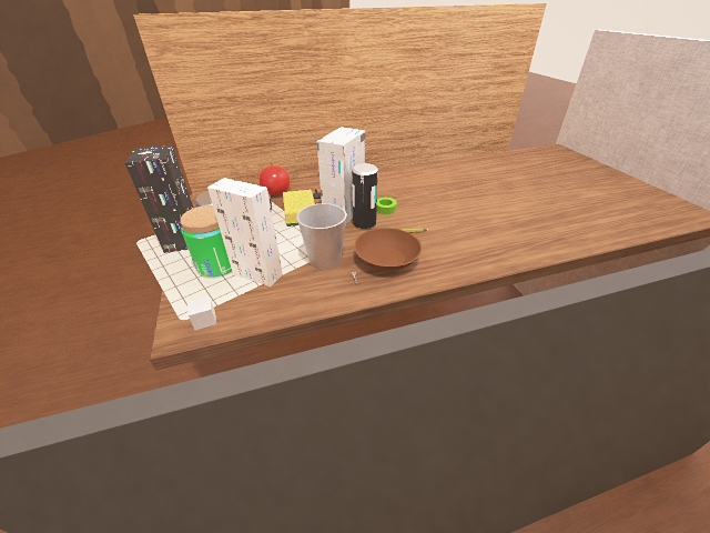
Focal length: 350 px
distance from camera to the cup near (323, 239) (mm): 610
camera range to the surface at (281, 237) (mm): 755
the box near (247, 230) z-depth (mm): 564
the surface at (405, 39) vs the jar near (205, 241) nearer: jar near (205, 241)
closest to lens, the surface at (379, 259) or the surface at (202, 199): surface at (379, 259)
